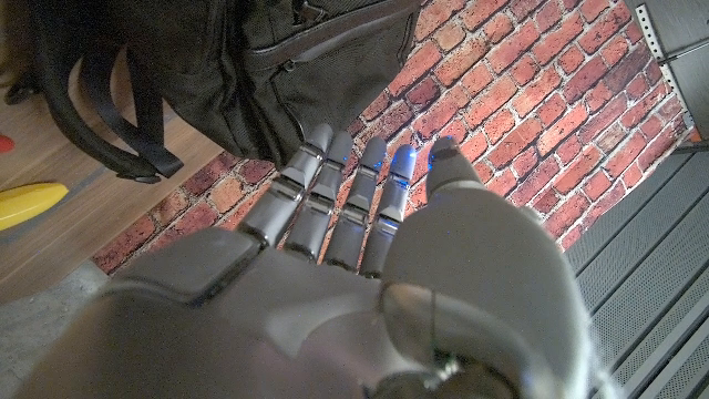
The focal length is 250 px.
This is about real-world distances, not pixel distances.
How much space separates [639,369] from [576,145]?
951mm

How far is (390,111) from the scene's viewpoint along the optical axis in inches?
27.10

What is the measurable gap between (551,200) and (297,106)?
831mm

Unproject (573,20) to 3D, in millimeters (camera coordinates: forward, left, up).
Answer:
(752, -654, 530)

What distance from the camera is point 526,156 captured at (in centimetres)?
74.3

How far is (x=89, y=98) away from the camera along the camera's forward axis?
252 mm

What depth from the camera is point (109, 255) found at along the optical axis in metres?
0.596

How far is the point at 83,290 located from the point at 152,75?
0.658 m

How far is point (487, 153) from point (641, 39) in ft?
2.032

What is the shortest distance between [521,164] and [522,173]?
0.025m

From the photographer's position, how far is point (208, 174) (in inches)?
25.11

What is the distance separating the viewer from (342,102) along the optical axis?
337mm

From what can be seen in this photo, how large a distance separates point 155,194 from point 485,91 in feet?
2.911

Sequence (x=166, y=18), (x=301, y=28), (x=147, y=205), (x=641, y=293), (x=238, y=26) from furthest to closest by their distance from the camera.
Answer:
(x=641, y=293) → (x=147, y=205) → (x=301, y=28) → (x=238, y=26) → (x=166, y=18)

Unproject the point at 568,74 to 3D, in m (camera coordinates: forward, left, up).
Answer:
(0.748, -0.637, 0.375)

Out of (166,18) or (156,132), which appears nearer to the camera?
(166,18)

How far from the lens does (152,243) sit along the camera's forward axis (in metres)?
0.629

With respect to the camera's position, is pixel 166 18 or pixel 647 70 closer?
pixel 166 18

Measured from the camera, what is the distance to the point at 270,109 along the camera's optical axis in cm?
23.8

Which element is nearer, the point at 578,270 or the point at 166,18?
the point at 166,18

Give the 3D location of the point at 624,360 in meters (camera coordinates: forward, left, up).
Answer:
(1.049, -1.129, -0.600)

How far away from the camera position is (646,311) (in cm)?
112.6

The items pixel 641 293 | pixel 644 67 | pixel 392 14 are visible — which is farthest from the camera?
pixel 641 293
